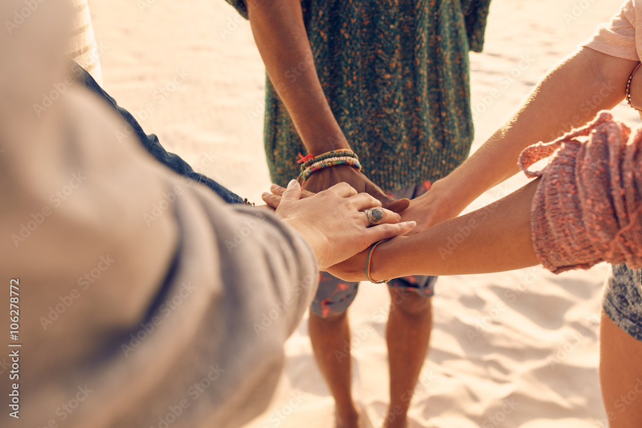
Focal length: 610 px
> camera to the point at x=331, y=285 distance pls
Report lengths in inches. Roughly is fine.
32 inches
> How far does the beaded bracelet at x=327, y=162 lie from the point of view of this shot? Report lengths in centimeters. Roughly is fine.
72 centimeters
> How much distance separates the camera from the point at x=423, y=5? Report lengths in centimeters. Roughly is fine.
70 centimeters
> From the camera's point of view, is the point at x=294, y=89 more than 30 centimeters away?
Yes
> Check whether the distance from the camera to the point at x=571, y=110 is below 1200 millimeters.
Yes
